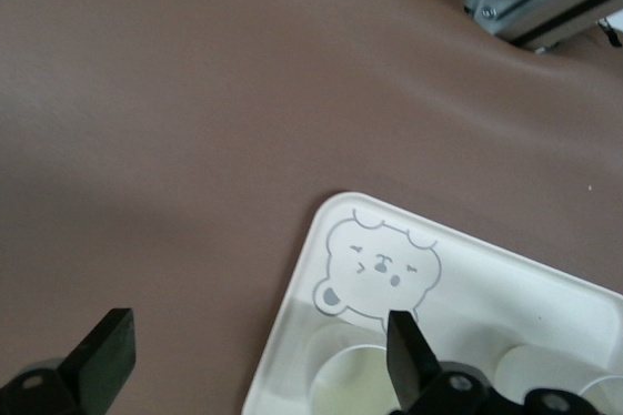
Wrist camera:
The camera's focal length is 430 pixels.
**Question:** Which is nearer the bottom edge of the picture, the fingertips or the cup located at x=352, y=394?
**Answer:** the cup located at x=352, y=394

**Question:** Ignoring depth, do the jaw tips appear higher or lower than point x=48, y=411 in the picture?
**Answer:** higher

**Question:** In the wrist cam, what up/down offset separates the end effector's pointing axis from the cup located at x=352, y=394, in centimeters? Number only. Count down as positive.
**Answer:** 13.5

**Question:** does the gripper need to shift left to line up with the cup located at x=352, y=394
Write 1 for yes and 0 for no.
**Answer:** 0

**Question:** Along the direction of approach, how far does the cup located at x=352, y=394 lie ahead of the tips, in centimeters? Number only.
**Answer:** 17.3

